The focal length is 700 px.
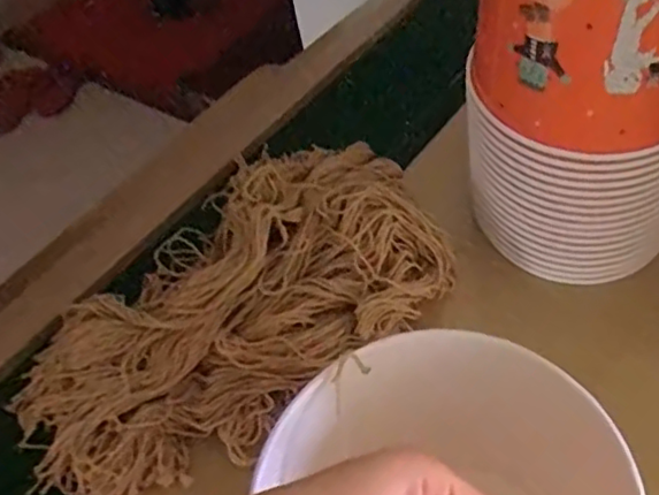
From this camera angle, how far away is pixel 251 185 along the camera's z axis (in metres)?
0.54

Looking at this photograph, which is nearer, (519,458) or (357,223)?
(519,458)

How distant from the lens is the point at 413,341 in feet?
1.12

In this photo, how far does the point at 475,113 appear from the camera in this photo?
0.46 meters

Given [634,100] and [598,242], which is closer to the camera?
[634,100]

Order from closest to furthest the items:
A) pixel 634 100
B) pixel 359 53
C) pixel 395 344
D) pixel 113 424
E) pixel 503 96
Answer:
1. pixel 395 344
2. pixel 634 100
3. pixel 503 96
4. pixel 113 424
5. pixel 359 53

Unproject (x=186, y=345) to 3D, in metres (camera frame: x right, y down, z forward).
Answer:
(-0.091, 0.065, 0.475)

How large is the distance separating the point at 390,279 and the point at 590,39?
202 millimetres

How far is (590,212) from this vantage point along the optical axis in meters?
0.44

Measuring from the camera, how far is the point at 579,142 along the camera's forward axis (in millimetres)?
410

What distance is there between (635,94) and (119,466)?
0.38 metres

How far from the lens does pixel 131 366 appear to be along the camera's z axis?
47.8 centimetres

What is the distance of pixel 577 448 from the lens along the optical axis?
0.38 metres

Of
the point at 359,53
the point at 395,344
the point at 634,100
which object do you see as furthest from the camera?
the point at 359,53

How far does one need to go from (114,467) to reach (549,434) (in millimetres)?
269

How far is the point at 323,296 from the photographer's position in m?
0.48

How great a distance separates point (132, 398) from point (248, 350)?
81 mm

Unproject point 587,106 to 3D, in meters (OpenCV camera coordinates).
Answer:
(0.149, -0.082, 0.388)

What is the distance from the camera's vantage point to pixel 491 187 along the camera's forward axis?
47.7 cm

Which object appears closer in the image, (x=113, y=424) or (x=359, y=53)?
(x=113, y=424)

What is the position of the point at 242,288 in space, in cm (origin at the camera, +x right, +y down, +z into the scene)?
(-5.7, 2.8, 48.9)

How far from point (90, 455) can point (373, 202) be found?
245 mm

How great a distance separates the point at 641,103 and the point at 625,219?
0.307 feet
